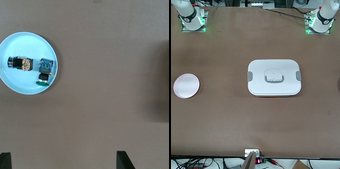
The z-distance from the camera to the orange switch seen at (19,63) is four hundred ninety-nine millimetres.
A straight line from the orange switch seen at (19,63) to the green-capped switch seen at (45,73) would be seventy-nine millimetres long.
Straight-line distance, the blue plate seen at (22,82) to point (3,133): two hundred two millimetres.
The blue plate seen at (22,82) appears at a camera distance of five hundred forty-two millimetres.
